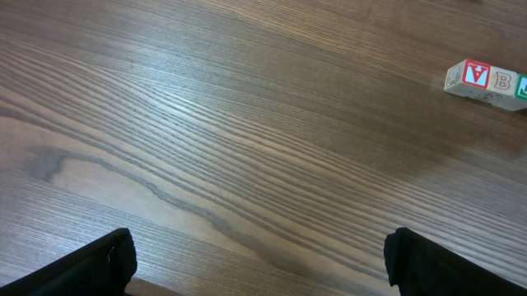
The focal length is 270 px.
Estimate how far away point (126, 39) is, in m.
0.337
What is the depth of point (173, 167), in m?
0.320
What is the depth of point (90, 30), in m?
0.339
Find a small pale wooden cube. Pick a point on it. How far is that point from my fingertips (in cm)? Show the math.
Where the fingertips would meet: at (261, 243), depth ≈ 9.5 cm
Small pale wooden cube: at (469, 74), depth ≈ 30.2 cm
Forward = object depth - fingertip depth = 30.2 - 9.5 = 20.7 cm
Right of the fingertips ≈ 23.5 cm
Down from the fingertips ≈ -11.9 cm
Straight-line distance = √(forward² + right² + down²) = √(20.7² + 23.5² + (-11.9)²) = 33.5 cm
